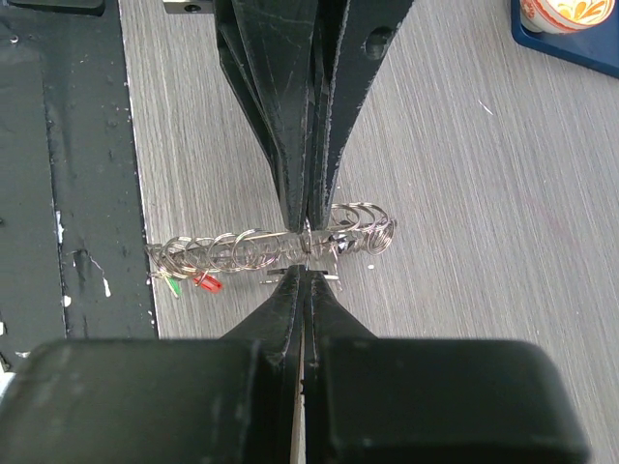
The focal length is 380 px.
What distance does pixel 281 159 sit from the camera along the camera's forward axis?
0.126 metres

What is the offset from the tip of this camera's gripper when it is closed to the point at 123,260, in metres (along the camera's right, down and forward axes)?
(-0.142, 0.004, 0.141)

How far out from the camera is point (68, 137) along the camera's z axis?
0.959ft

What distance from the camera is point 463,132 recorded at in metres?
0.415

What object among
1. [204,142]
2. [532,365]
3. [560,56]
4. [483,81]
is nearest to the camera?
[532,365]

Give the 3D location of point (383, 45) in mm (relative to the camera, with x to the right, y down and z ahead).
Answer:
(20, -51, 103)

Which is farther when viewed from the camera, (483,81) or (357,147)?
(483,81)

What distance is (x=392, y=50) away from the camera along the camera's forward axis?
404mm

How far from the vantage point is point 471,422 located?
30mm

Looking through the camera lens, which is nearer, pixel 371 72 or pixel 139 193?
pixel 371 72

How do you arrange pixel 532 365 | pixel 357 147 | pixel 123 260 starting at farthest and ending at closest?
pixel 357 147, pixel 123 260, pixel 532 365

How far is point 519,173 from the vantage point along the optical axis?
16.93 inches

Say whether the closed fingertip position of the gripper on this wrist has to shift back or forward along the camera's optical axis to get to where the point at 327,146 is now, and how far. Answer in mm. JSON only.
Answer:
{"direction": "back", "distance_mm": 24}

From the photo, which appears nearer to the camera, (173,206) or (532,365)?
(532,365)

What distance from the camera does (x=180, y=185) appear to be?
31.3cm

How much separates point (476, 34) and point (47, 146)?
0.461 meters

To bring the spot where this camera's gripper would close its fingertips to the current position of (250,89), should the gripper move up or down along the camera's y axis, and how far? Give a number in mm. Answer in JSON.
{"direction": "up", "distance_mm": 70}

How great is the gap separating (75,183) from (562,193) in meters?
0.504

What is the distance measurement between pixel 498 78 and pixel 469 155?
0.373 ft

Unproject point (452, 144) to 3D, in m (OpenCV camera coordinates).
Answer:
(0.152, -0.094, 0.407)

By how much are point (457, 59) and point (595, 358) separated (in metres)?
0.371

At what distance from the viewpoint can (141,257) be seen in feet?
0.967

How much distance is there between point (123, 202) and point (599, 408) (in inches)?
20.53

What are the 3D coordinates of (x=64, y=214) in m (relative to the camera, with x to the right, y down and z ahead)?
(-0.186, -0.013, 0.283)

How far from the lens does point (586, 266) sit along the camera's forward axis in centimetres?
43.8

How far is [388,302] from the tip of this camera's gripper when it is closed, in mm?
222

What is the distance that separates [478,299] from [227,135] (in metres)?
0.292
